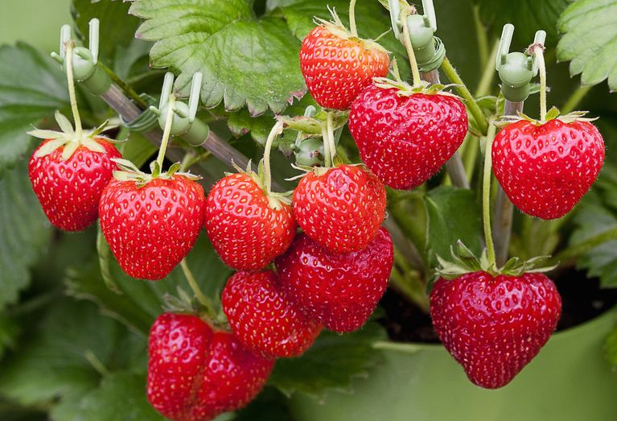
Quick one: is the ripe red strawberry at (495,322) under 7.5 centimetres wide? yes
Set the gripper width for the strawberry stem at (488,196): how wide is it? 0.2 centimetres
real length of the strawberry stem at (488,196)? 4.2 centimetres
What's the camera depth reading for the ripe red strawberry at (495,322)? 32.7 centimetres
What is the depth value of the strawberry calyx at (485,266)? 33.8 centimetres
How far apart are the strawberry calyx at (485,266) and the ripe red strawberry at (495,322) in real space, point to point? 2.0 centimetres
